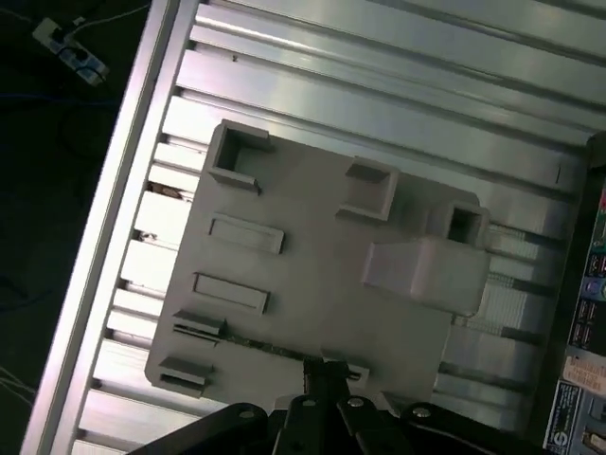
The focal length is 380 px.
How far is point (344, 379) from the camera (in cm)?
14.3
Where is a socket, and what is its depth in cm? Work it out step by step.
Location: (77, 59)
Edges: (39, 25), (100, 77)
Apparent size = sqrt((100 - 39)^2 + (77 - 25)^2) = 80 px
Physical size ≈ 22.3 cm
Distance = focal length * physical size / apparent size = 380 * 22.3 / 80 = 105.9 cm
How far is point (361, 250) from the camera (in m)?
0.290
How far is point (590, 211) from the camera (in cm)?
28.3
